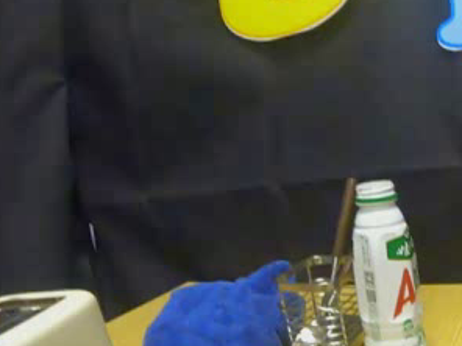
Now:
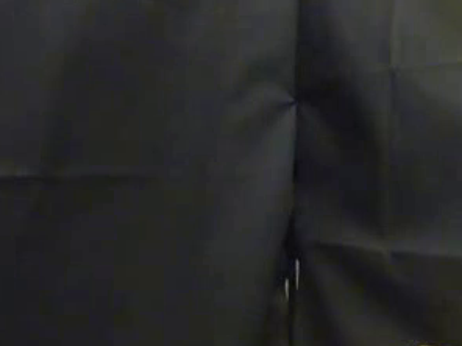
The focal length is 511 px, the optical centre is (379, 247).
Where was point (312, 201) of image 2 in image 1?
[88, 168]
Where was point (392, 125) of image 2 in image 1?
[135, 86]
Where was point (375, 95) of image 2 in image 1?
[120, 62]
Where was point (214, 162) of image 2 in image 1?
out of view
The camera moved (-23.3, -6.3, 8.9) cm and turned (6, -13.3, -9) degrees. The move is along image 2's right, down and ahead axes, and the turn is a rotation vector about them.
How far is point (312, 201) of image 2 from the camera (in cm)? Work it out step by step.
Match in image 1: (88, 168)
Lens distortion: too large to triangulate
Depth ~ 104.3 cm
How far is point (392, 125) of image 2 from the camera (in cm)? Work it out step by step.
Match in image 1: (135, 86)
Lens distortion: too large to triangulate
Depth ~ 91.2 cm
